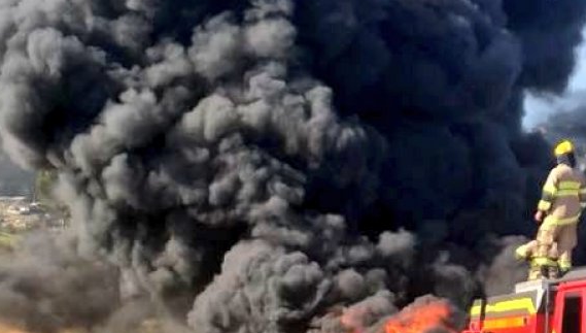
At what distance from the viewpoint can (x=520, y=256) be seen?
49.5 feet

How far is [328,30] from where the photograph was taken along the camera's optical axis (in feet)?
124

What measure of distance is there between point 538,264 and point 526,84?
114ft

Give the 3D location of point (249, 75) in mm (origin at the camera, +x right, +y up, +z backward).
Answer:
(-1391, 2916, -37144)

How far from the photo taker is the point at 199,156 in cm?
3653

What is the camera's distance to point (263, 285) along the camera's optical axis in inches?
1314

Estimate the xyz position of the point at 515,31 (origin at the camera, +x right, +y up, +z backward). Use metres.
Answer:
(9.14, 5.54, -47.29)

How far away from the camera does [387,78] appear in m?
39.7

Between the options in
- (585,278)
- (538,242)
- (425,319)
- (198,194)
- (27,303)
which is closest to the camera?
(585,278)

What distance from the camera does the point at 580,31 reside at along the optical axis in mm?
48879

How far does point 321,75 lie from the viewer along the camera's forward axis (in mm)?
38866

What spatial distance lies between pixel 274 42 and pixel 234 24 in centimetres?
183

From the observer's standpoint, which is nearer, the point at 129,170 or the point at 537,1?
the point at 129,170

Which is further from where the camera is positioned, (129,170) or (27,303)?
(27,303)

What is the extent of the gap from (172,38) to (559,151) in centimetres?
2507

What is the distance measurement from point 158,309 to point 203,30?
9936 millimetres

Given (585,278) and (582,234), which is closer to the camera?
(585,278)

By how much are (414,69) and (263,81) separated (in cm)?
593

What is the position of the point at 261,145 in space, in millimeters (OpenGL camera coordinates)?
(-1014, 654, -36610)

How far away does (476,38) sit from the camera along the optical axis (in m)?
40.5

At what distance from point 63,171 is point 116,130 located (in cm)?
432

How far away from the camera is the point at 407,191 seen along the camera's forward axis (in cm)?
3900

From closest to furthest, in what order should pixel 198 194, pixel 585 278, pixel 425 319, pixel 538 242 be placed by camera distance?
pixel 585 278 → pixel 538 242 → pixel 425 319 → pixel 198 194
